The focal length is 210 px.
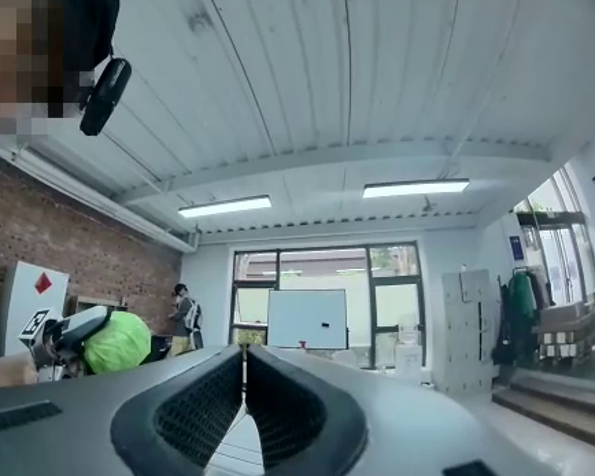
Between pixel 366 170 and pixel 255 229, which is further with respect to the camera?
pixel 255 229

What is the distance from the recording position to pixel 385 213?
3.462 meters

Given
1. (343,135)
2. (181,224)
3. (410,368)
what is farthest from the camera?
(181,224)

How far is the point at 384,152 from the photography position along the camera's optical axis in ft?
6.331

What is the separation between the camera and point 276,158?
2049 millimetres

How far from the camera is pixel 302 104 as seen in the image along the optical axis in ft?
5.063

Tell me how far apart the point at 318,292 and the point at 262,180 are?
183.1 centimetres

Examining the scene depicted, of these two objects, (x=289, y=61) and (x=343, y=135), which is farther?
(x=343, y=135)

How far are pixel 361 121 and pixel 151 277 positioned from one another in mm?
3750

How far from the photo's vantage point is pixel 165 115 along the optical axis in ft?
4.580

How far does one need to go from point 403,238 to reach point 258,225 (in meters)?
2.629

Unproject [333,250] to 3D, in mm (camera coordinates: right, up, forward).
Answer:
(685, -229, 3992)

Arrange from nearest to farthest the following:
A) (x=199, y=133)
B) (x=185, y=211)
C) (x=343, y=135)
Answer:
(x=199, y=133) < (x=343, y=135) < (x=185, y=211)

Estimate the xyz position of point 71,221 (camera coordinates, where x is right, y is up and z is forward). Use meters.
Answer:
(-2.710, 0.243, 1.593)

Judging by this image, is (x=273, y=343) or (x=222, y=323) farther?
(x=222, y=323)

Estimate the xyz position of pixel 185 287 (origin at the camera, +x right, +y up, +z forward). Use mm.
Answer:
(-1833, -836, 3052)

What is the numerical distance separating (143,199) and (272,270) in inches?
102.45

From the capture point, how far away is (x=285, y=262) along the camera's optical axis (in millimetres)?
4000

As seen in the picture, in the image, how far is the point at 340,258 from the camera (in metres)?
3.927

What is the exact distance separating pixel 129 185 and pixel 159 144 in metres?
1.082

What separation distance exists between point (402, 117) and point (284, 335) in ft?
9.902

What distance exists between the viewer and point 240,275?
399.7cm

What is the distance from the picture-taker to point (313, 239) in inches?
153.48
